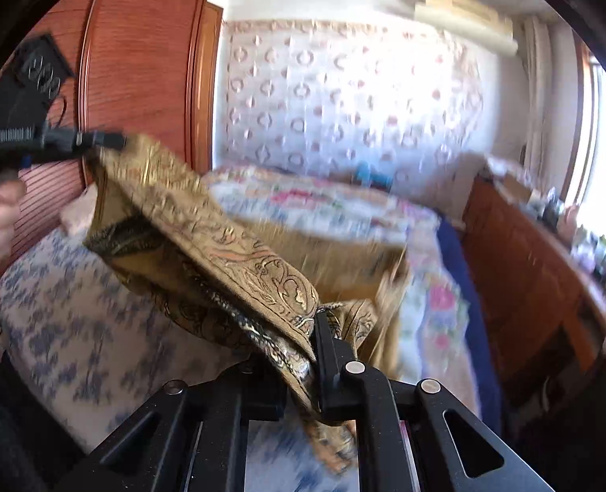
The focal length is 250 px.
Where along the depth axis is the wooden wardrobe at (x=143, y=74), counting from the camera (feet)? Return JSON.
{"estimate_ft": 2.6}
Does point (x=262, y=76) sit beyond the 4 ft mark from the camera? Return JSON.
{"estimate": true}
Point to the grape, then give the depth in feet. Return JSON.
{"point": null, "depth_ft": null}
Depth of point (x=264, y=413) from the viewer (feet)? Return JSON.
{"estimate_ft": 0.2}
